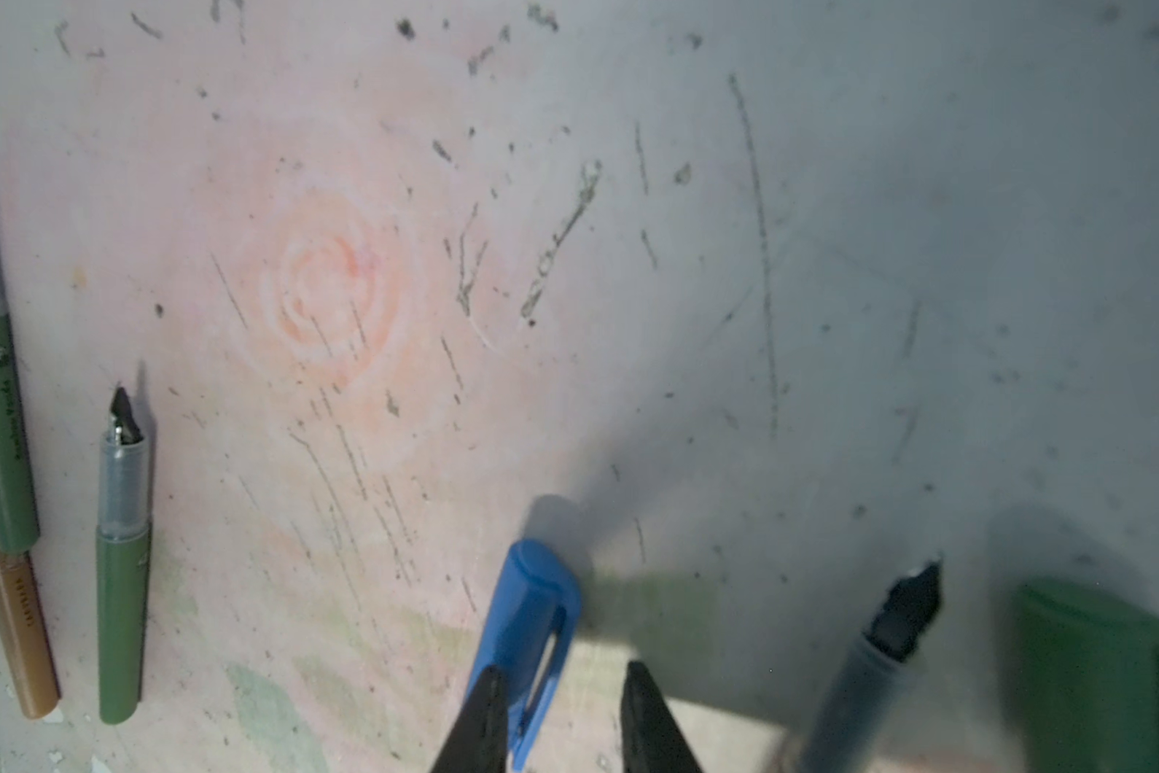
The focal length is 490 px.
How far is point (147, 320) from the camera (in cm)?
13.2
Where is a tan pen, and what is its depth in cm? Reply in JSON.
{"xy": [7, 572], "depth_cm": 17.8}
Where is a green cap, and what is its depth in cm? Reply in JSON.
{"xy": [1101, 653], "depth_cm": 6.2}
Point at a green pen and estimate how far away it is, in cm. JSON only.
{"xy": [124, 480], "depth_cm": 13.7}
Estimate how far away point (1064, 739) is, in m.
0.067
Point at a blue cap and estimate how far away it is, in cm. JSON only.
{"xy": [537, 601], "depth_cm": 9.6}
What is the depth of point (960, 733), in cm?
7.9
